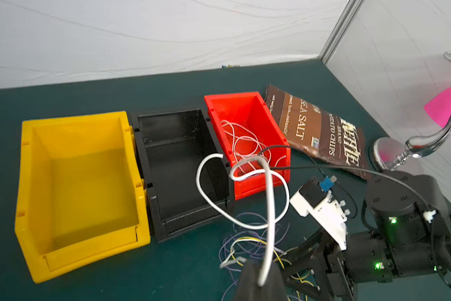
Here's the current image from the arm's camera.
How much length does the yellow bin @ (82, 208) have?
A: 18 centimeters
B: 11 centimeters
A
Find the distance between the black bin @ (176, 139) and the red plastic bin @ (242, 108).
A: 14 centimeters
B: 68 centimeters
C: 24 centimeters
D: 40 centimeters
A
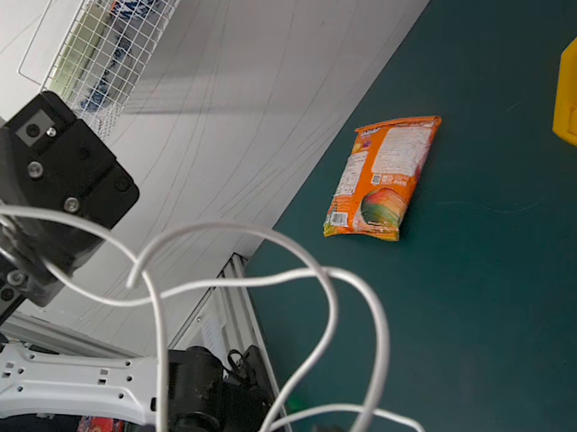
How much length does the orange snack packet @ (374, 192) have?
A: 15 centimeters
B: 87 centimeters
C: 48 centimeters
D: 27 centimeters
A
